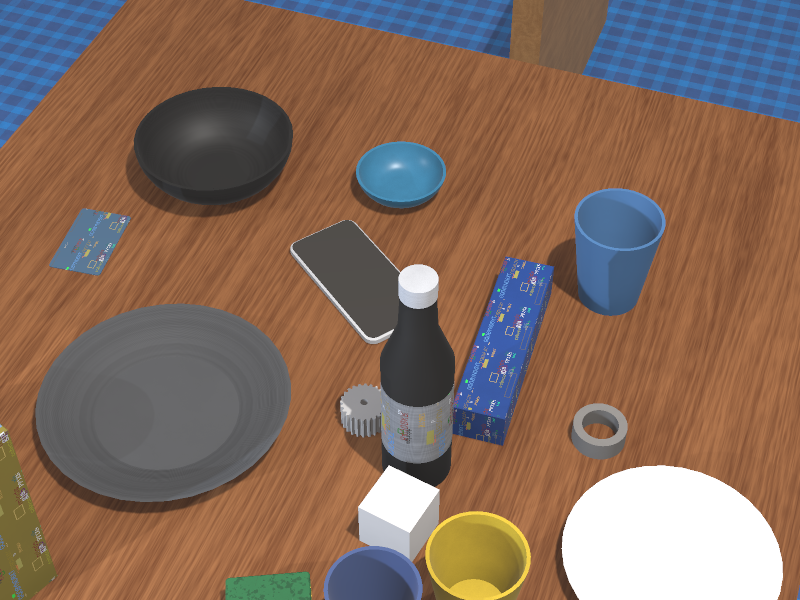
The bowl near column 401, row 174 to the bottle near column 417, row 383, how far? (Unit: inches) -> 16.6
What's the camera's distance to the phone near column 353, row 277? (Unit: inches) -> 53.3
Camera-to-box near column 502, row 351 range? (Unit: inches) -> 49.2
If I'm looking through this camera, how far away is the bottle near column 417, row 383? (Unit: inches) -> 42.9
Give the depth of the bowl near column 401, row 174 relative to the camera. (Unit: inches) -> 57.5
